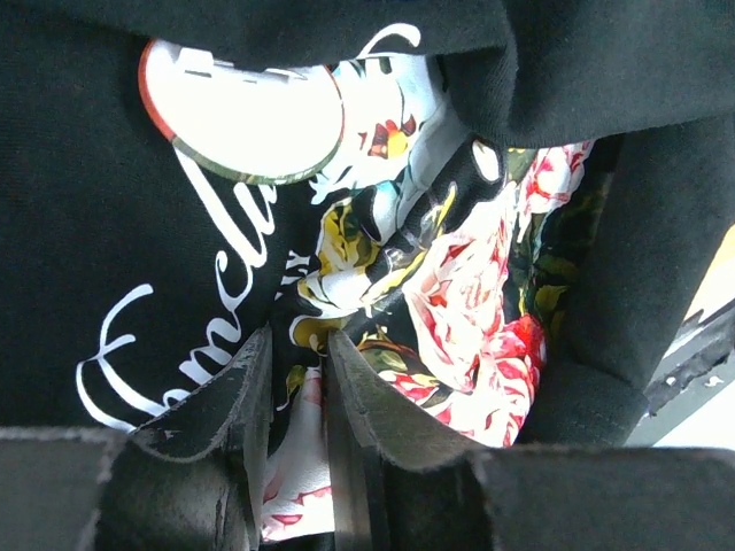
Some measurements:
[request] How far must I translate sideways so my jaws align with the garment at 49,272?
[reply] left 0.062 m
